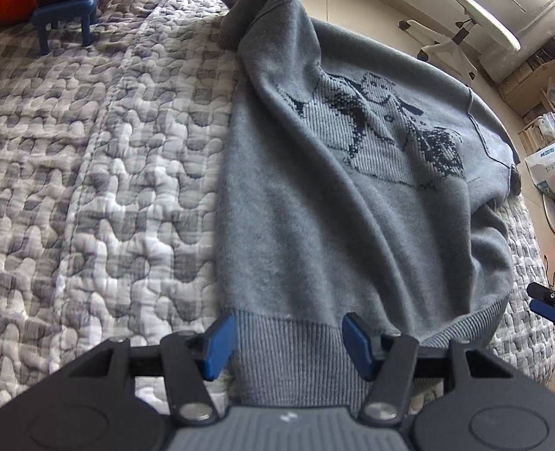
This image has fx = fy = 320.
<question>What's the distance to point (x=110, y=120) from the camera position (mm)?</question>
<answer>218</answer>
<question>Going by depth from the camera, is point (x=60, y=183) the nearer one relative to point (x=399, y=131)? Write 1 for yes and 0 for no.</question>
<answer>1</answer>
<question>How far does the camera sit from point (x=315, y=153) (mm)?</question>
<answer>244</answer>
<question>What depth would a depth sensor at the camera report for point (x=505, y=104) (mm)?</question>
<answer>1706</answer>
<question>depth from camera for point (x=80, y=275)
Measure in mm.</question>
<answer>171</answer>
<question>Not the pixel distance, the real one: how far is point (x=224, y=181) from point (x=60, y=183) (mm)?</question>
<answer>130</answer>
